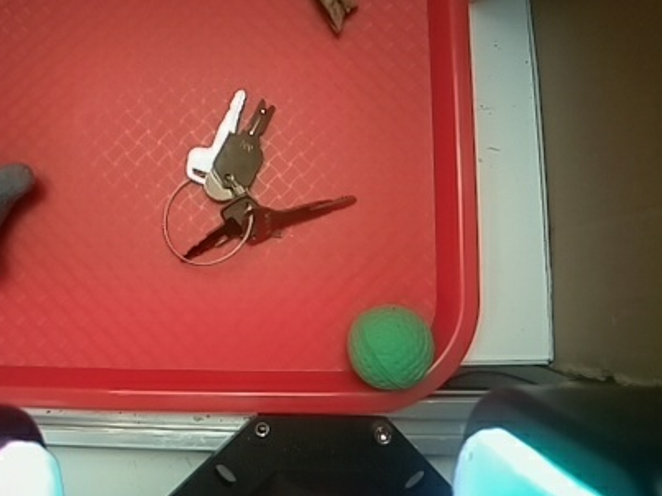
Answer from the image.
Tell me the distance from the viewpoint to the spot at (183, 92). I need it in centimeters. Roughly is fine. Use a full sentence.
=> The camera is separated from the spot at (183, 92) by 30 cm.
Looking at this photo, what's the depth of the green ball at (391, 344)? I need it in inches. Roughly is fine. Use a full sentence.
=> In this image, the depth of the green ball at (391, 344) is roughly 11 in.
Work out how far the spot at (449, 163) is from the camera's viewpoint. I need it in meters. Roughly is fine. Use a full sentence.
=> The spot at (449, 163) is at a depth of 0.31 m.
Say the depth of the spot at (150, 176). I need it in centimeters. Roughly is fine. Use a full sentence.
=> In camera coordinates, the spot at (150, 176) has a depth of 30 cm.
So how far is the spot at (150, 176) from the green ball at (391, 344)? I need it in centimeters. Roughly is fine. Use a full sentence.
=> A straight line from the spot at (150, 176) to the green ball at (391, 344) would be 16 cm long.
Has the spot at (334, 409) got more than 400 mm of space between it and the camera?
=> No.
